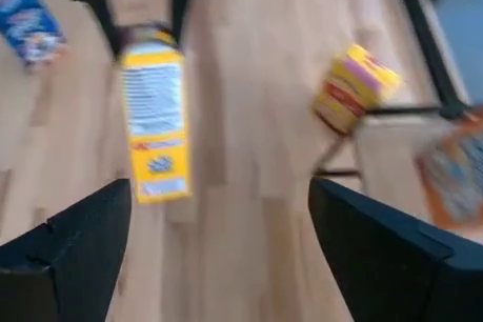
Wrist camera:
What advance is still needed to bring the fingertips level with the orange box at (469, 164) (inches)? About 5 inches.
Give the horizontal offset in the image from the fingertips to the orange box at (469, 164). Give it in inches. Right 8 inches.
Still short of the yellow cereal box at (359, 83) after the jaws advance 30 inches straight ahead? No.
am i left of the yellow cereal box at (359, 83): Yes.
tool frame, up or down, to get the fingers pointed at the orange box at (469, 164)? Down.
